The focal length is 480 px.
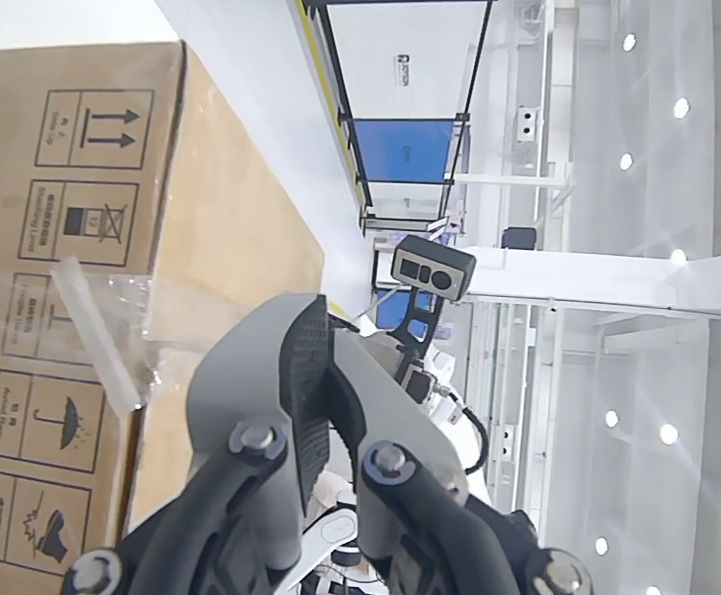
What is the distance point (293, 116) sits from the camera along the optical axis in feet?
9.893

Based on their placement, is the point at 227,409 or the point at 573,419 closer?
the point at 227,409

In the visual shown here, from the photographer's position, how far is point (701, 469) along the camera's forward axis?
18.462 ft

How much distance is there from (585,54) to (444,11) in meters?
4.175

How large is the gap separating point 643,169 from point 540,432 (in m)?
3.705

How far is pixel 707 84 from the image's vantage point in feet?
18.726

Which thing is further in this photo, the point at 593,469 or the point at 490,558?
the point at 593,469

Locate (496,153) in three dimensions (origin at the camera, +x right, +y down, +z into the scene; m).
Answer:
(1.690, -1.789, 6.231)

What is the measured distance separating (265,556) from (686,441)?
7.229 metres

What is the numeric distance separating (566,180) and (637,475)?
12.754ft

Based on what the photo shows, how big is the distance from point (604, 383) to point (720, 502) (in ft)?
6.694

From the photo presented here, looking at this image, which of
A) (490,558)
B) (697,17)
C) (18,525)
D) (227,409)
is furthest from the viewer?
(697,17)

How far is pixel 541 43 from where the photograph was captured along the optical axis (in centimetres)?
607.2

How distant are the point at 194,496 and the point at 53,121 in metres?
0.179

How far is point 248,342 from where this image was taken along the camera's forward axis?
0.104 m

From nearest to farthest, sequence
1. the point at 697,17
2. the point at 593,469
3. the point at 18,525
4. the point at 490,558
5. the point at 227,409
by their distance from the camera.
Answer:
1. the point at 490,558
2. the point at 227,409
3. the point at 18,525
4. the point at 697,17
5. the point at 593,469

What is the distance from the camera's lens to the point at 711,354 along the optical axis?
609.1 cm

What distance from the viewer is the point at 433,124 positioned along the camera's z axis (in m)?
4.263

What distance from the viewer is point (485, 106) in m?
6.094

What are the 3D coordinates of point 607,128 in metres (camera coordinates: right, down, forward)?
(3.100, -2.122, 6.327)

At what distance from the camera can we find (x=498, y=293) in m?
6.352

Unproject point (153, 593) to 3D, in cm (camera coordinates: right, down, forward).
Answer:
(-2.9, 4.2, 6.1)

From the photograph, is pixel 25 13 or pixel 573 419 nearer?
pixel 25 13
